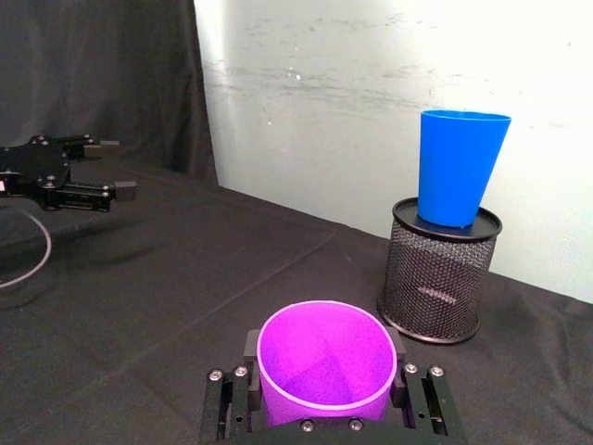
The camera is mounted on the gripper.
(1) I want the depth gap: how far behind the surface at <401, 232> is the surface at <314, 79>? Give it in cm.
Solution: 52.0 cm
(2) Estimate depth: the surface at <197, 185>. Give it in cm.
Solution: 66.0 cm
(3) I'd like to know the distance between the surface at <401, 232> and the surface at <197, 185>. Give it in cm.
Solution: 46.0 cm
